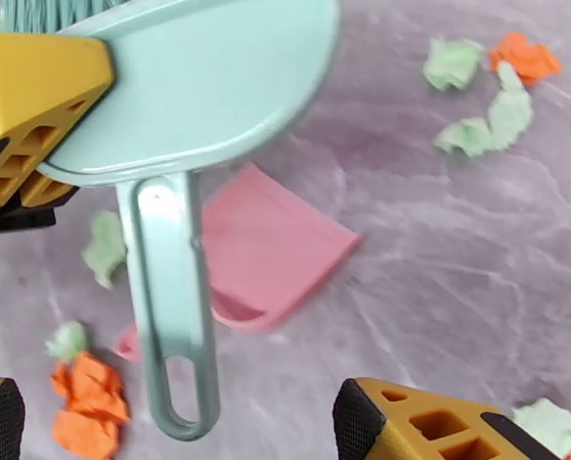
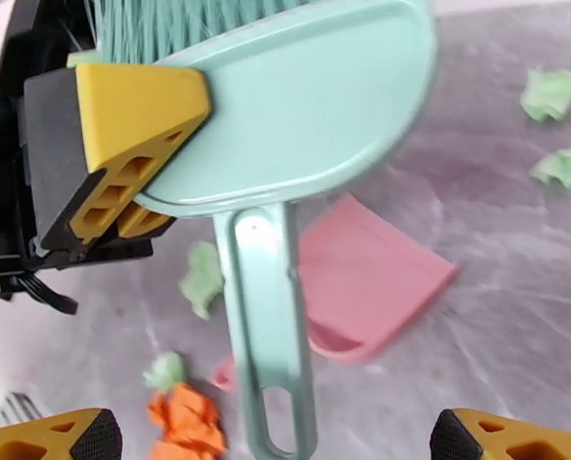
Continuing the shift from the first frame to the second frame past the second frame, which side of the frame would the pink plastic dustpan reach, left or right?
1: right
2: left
1
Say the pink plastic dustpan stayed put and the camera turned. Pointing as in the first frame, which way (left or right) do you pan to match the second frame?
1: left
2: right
1
